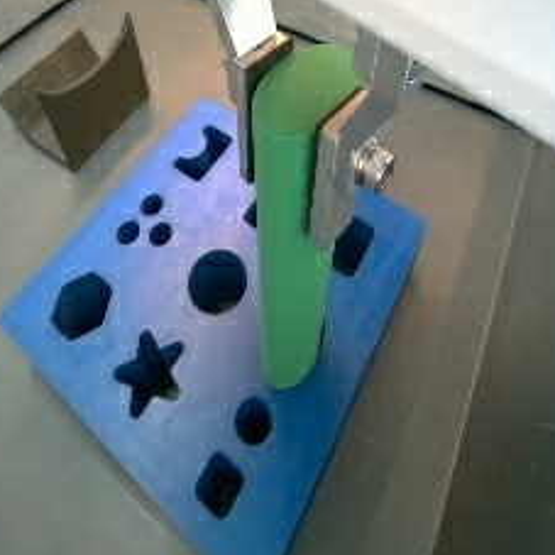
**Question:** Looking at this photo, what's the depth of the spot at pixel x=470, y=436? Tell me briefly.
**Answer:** 0.268 m, roughly.

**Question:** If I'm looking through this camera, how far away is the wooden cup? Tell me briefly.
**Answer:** I can't answer that: there isn't a wooden cup in the photo.

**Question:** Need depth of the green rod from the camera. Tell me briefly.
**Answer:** It's about 0.156 m away.

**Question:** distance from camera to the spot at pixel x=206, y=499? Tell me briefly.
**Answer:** Roughly 0.232 m.

